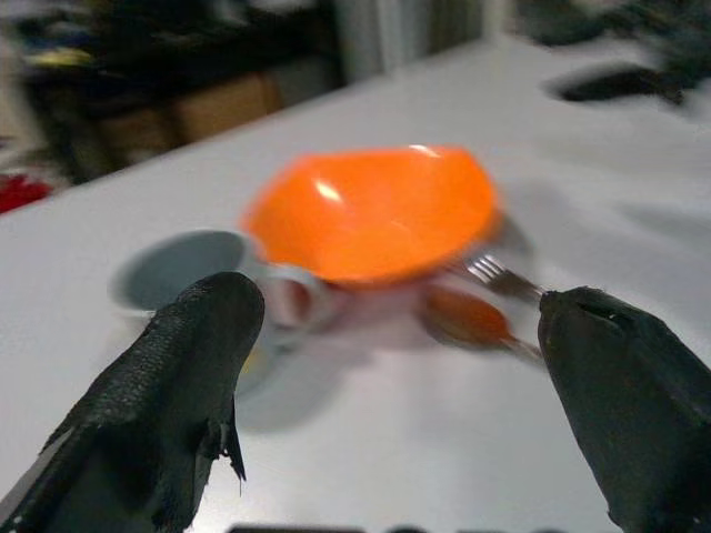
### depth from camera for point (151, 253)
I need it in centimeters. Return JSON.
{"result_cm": 28.2}

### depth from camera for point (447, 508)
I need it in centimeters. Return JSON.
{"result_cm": 21.3}

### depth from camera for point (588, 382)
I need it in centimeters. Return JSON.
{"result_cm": 8.4}

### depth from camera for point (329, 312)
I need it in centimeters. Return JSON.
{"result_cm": 32.6}

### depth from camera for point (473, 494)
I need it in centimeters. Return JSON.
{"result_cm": 21.6}

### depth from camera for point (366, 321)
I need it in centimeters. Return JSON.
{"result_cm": 31.6}

